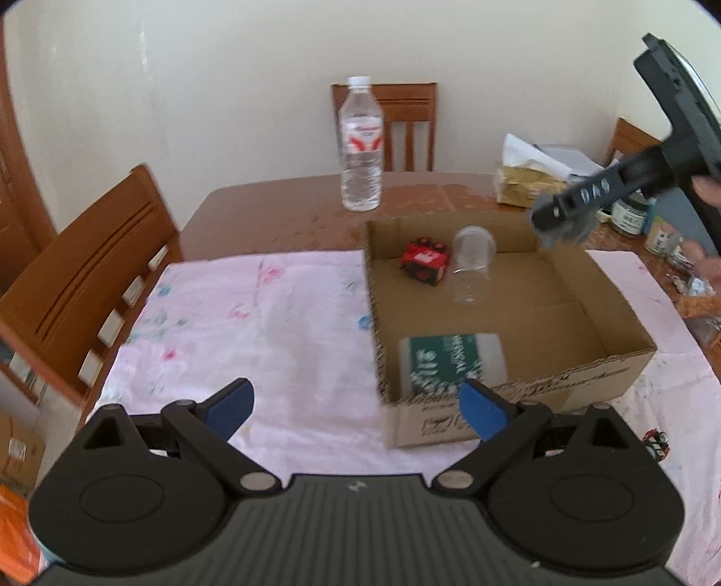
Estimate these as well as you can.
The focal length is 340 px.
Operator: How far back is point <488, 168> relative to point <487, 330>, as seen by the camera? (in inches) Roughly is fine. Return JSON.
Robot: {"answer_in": 38}
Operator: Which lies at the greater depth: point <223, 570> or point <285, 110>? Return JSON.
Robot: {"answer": "point <285, 110>"}
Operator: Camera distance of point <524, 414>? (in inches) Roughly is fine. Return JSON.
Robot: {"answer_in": 3}
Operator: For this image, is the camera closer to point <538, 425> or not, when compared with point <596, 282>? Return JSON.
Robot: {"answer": true}
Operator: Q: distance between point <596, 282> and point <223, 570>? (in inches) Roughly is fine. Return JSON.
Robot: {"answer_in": 15}
